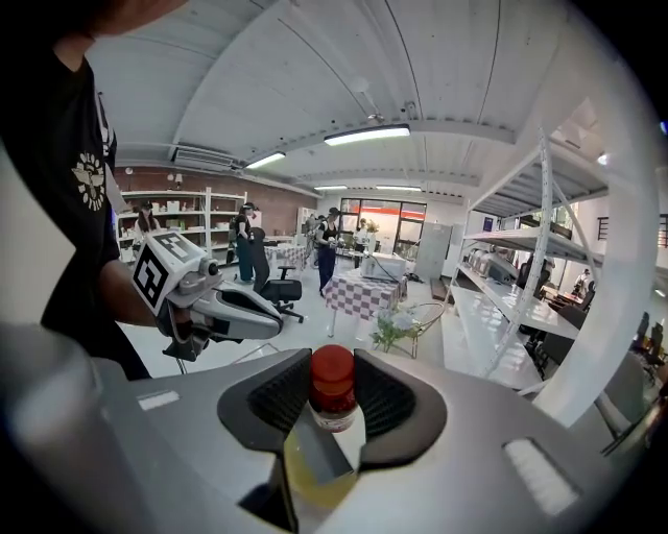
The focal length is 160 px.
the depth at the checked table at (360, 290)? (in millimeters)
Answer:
It's roughly 1443 millimeters from the lens.
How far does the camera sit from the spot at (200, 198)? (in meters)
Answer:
The depth is 2.983 meters.
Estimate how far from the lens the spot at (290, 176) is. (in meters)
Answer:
It's about 4.763 meters away.
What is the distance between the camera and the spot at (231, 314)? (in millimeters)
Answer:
151 millimeters from the camera.
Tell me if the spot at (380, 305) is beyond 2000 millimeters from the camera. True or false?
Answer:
False
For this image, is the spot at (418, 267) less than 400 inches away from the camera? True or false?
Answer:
True
